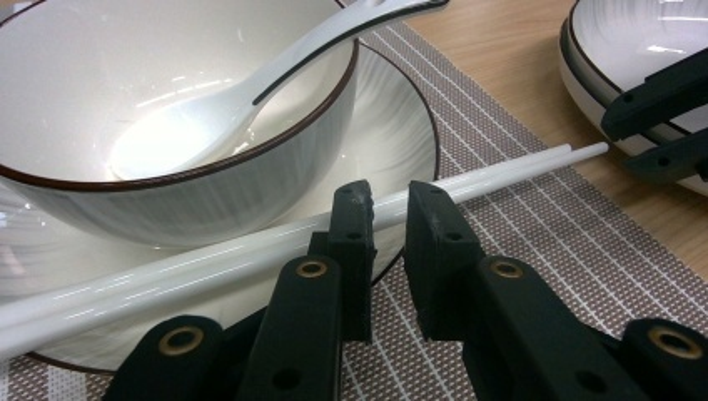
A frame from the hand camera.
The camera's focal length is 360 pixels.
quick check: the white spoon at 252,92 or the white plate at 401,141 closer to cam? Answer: the white spoon
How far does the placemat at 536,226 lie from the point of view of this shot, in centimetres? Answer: around 15.7 centimetres
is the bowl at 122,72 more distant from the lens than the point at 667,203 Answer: no
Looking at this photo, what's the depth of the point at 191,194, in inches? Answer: around 3.3 inches
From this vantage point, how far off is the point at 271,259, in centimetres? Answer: around 9.8 centimetres
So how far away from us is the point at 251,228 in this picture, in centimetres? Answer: around 9.5 centimetres
